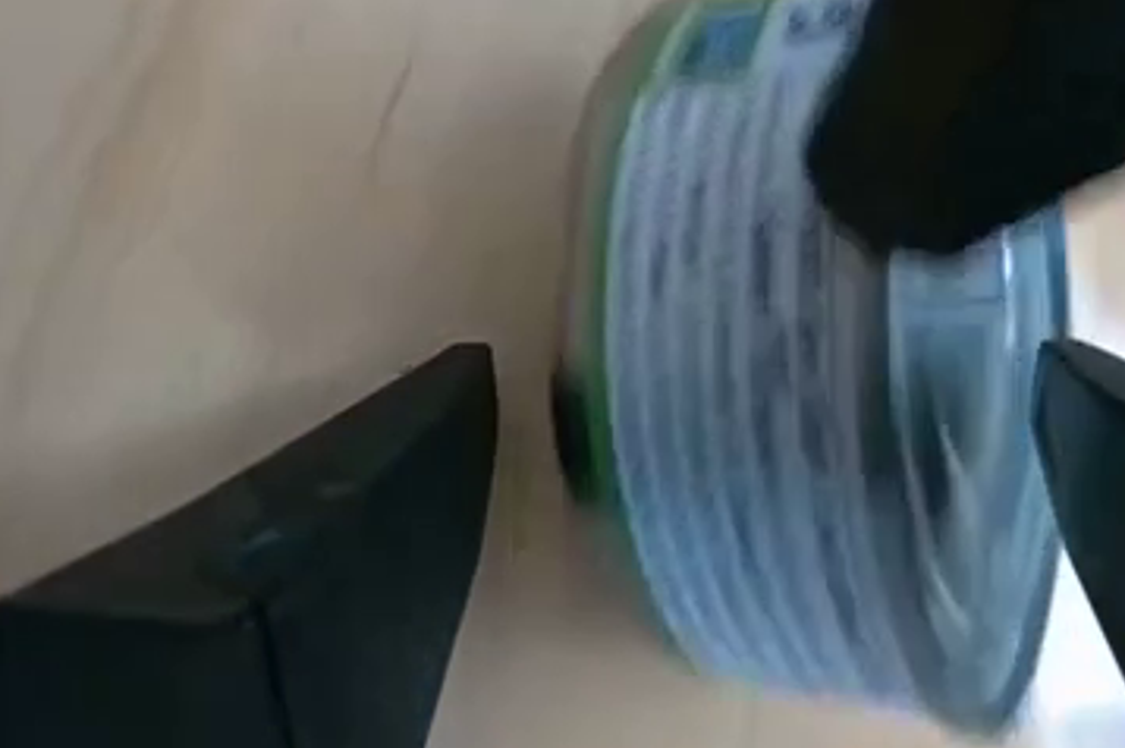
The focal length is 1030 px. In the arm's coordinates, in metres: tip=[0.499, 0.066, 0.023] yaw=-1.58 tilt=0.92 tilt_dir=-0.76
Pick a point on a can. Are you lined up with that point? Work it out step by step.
Can: pixel (793, 381)
Where the gripper would land if lowered vertically: (752, 407)
Offset right in the image ~ -0.010 m (measured parallel to the ground, though from here the point appears right of the landing spot)
Offset up in the image ~ 0.001 m
Image right, in the arm's axes = (cos(yaw), sin(yaw)) = (cos(-1.58), sin(-1.58)) = (-0.009, -1.000)
Image up, in the arm's axes = (-sin(yaw), cos(yaw)) = (1.000, -0.009)
Move = offset right * image right + offset up * image up = -0.010 * (-0.009, -1.000) + 0.001 * (1.000, -0.009) = (0.001, 0.010) m
Goal = tip + move = (0.499, 0.066) + (0.001, 0.010) = (0.500, 0.076) m
Distance to move = sqrt(0.001**2 + 0.010**2) = 0.010 m
Lined up (within 0.02 m)? 0.010 < 0.02, so yes
